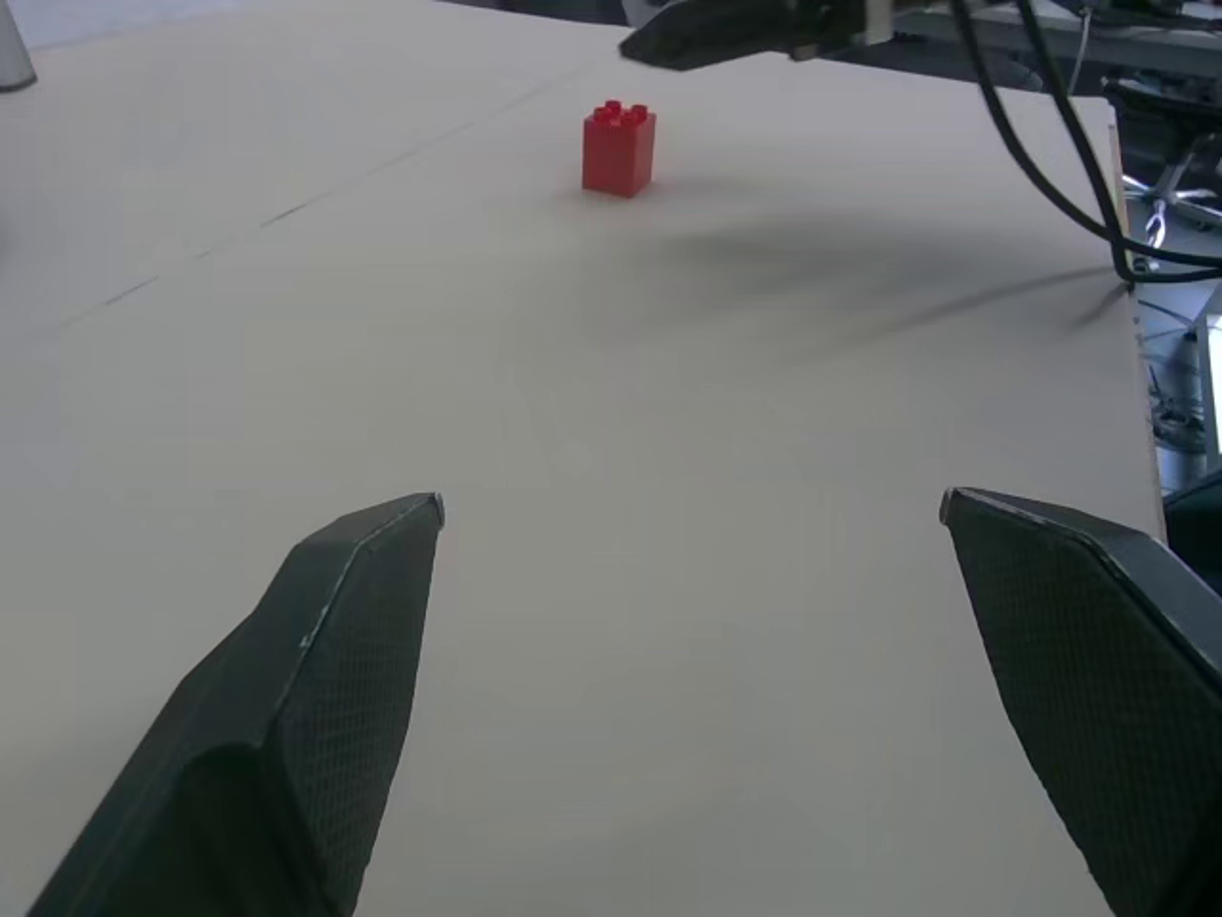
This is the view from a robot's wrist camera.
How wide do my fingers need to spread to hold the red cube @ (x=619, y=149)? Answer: 4 centimeters
